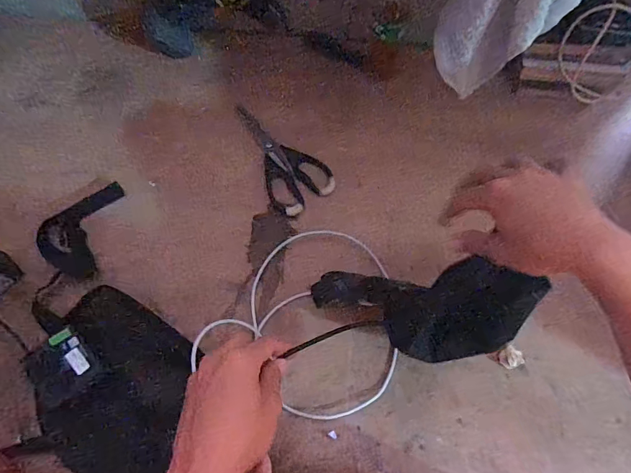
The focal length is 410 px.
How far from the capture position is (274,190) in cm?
62.7

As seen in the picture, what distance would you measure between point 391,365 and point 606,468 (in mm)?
279

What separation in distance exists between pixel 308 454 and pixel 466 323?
0.817ft

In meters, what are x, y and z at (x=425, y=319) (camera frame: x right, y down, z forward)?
(0.132, 0.100, 0.493)

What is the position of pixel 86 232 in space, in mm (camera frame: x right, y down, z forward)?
(-329, -6, 592)

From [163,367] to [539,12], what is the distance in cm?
56.9

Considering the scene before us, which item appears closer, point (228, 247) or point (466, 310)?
point (466, 310)

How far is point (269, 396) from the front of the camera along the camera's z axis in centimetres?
34.7

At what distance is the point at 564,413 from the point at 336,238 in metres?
0.369

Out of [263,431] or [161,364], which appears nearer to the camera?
[263,431]

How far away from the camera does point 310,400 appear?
0.517m

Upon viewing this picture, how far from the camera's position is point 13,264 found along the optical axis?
559 millimetres

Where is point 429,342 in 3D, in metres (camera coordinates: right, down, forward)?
(0.136, 0.127, 0.491)

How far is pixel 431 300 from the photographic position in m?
0.495

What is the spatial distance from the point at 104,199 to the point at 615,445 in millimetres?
752

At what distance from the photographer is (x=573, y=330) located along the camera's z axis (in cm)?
54.5

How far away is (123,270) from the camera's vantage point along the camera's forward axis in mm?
587

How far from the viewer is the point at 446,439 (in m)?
0.516

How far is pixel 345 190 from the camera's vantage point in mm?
628

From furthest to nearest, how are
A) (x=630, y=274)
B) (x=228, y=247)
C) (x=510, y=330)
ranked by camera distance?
(x=228, y=247) → (x=510, y=330) → (x=630, y=274)

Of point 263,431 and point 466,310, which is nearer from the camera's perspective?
point 263,431

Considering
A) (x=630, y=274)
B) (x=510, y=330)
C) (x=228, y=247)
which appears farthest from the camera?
(x=228, y=247)

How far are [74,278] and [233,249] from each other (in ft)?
0.709
